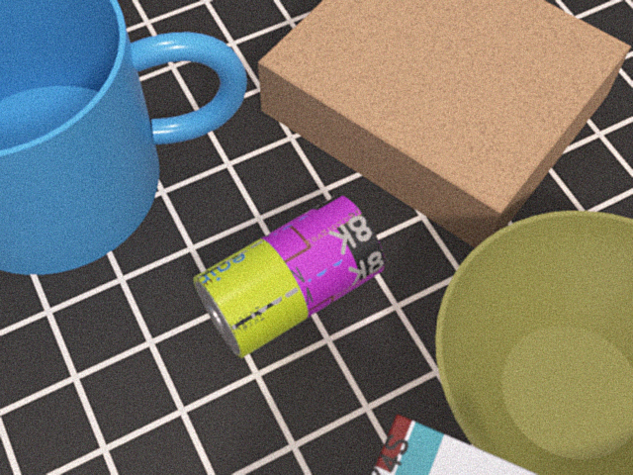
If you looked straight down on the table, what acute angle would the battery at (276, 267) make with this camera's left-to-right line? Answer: approximately 34°
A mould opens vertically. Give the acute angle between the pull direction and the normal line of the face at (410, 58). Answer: approximately 0°
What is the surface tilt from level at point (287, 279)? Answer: approximately 27°
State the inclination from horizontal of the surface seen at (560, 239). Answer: approximately 58°
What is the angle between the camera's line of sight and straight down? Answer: approximately 29°
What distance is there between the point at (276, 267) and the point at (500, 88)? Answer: approximately 12 centimetres
